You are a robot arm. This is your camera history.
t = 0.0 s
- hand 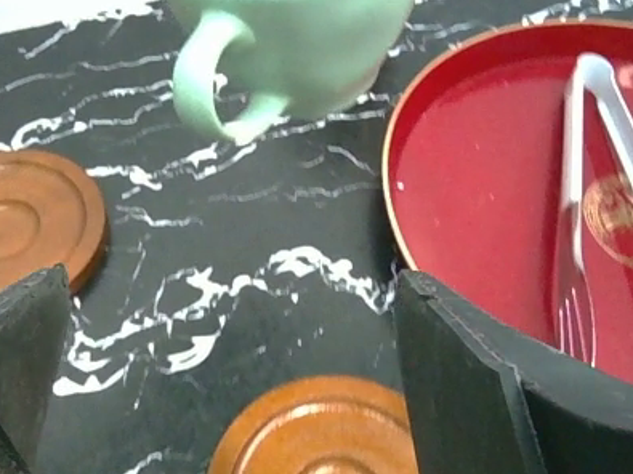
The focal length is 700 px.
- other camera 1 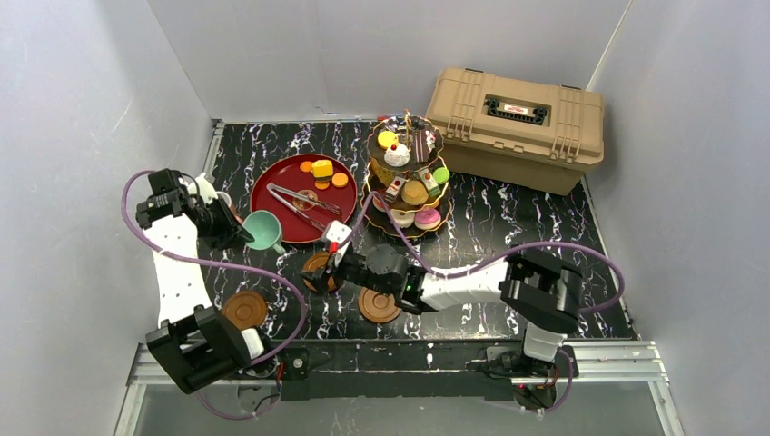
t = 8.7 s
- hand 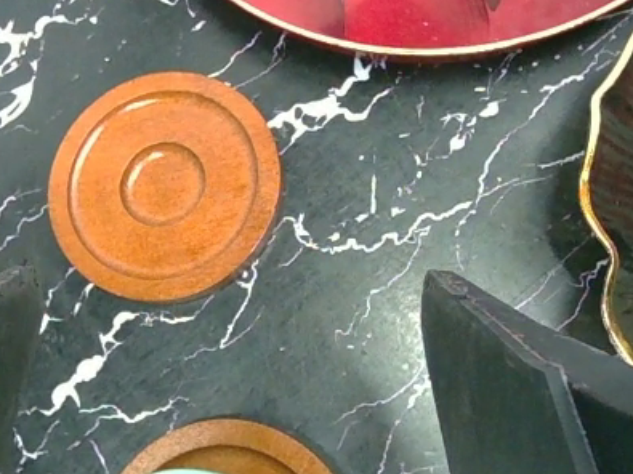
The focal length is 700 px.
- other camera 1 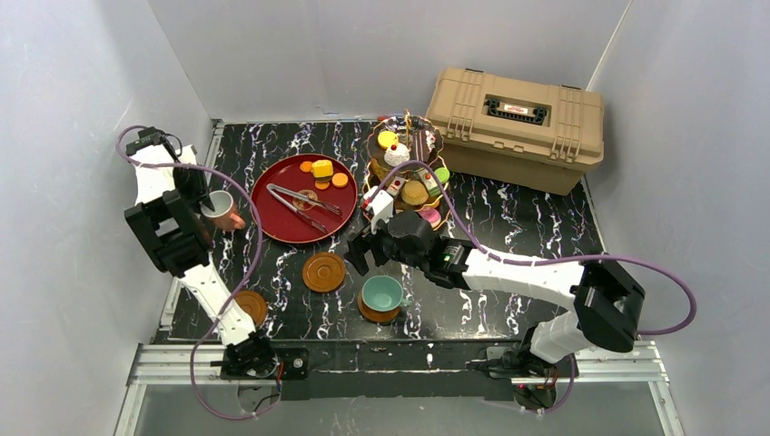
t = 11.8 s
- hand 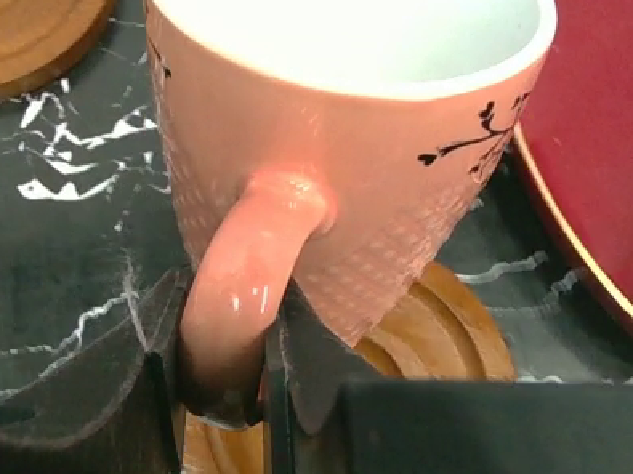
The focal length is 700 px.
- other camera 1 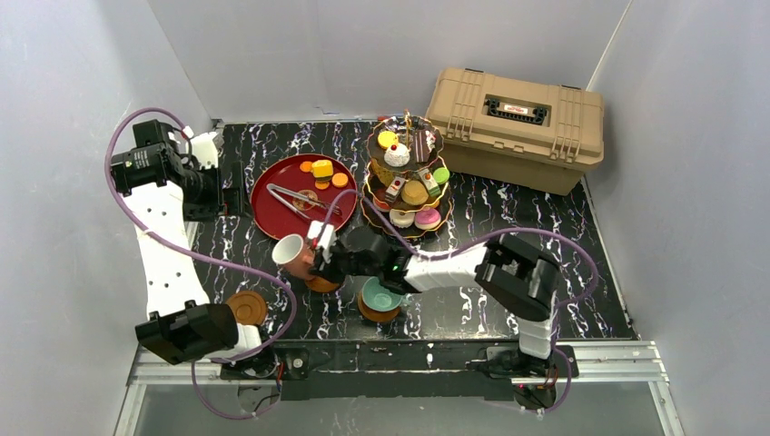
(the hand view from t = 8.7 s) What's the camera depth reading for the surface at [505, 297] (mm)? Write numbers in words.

three hundred one millimetres

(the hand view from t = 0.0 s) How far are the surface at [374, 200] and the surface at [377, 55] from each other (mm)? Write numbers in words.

two hundred millimetres

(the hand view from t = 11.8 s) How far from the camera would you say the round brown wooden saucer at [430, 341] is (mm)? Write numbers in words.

two hundred thirty-two millimetres

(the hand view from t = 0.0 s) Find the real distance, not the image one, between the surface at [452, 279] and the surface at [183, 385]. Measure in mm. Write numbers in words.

one hundred forty-five millimetres

